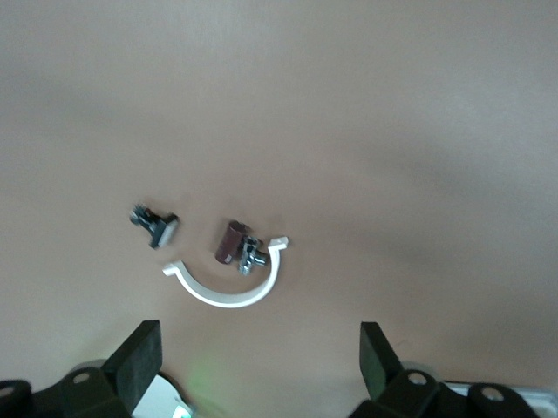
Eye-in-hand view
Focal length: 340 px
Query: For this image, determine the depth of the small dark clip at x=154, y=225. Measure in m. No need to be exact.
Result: It's 0.49 m away.
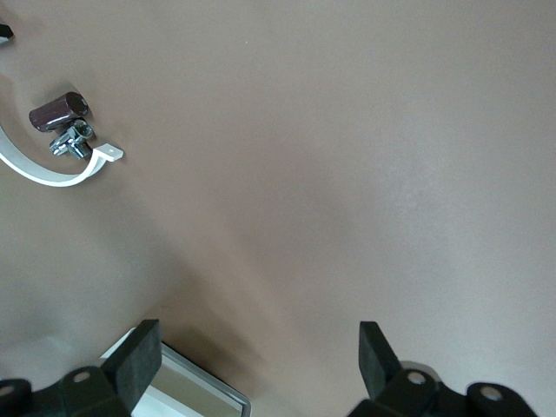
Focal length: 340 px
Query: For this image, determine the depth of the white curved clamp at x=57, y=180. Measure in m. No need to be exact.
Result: It's 0.44 m away.
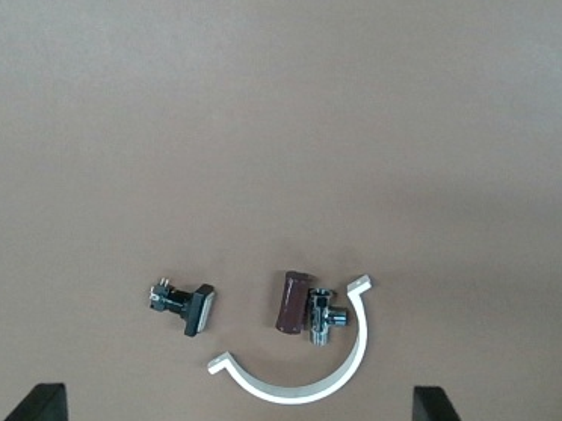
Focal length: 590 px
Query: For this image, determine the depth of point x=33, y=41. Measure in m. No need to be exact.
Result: It's 0.59 m away.
